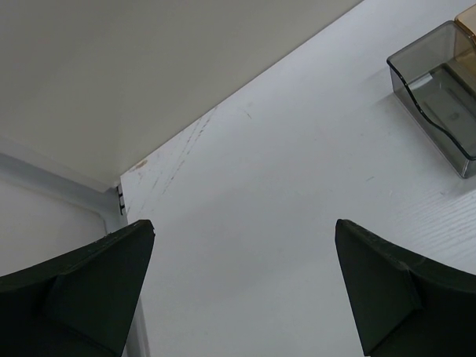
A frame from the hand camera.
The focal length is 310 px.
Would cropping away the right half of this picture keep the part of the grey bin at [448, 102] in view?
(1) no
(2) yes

(1)

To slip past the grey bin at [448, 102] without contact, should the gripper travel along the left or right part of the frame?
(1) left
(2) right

(1)

